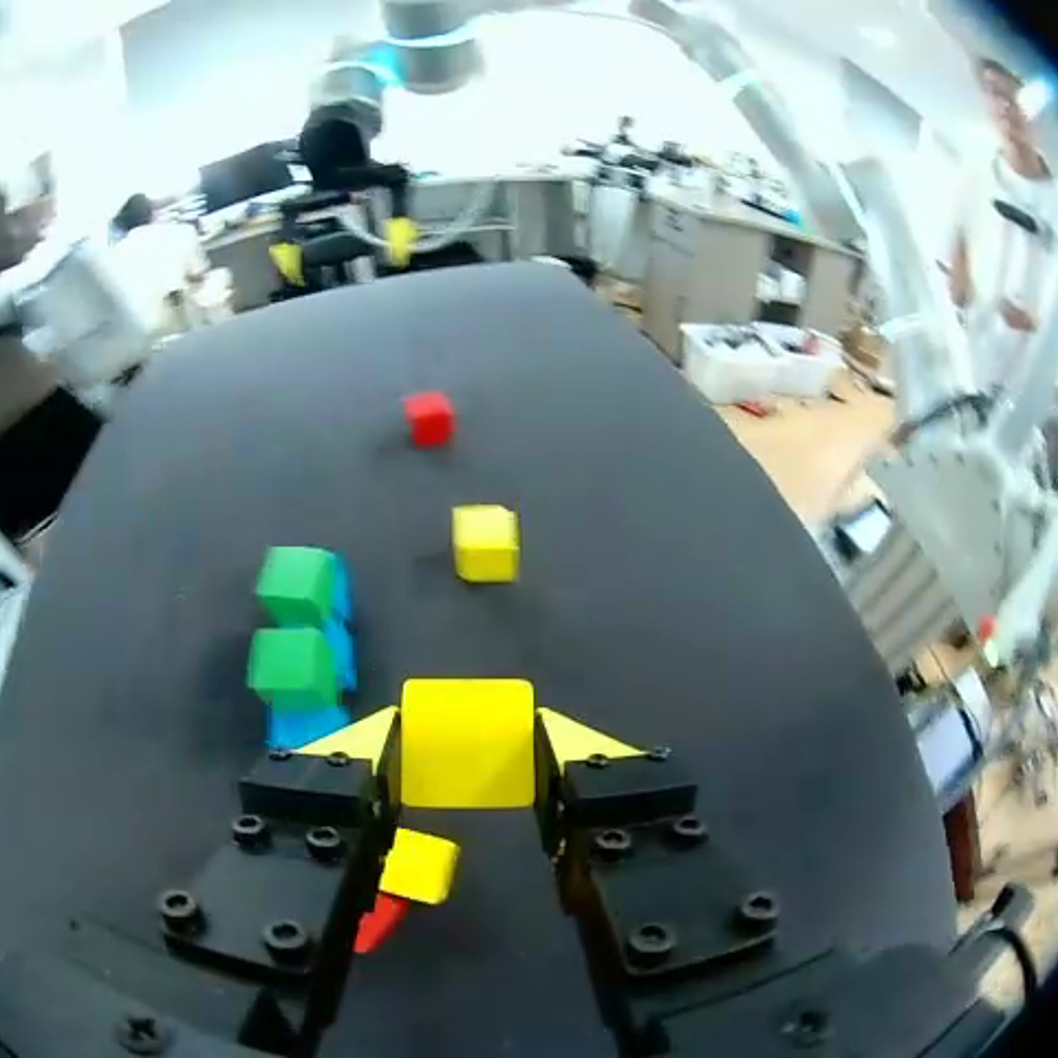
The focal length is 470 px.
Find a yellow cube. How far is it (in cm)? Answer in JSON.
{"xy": [486, 530], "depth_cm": 26.5}
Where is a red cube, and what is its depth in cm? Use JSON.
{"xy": [428, 408], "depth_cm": 34.6}
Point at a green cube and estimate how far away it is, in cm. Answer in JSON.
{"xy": [296, 578], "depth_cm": 21.6}
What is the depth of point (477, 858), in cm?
17.9
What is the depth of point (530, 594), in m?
0.27
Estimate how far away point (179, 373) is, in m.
0.53
